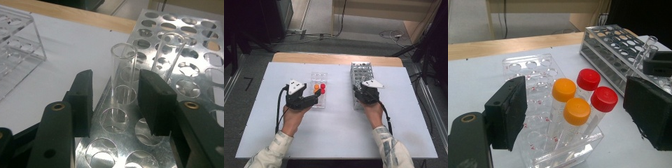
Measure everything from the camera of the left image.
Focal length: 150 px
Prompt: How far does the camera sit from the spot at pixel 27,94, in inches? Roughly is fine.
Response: 8 inches

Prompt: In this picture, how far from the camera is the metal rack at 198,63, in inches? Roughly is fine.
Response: 6 inches

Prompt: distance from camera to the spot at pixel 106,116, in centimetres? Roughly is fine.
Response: 10 centimetres

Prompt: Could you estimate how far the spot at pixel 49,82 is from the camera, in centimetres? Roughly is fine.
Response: 21 centimetres

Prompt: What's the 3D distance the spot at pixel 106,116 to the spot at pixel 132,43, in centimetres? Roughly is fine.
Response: 9 centimetres

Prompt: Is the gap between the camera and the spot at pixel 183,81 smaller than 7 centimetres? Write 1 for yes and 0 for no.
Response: 0

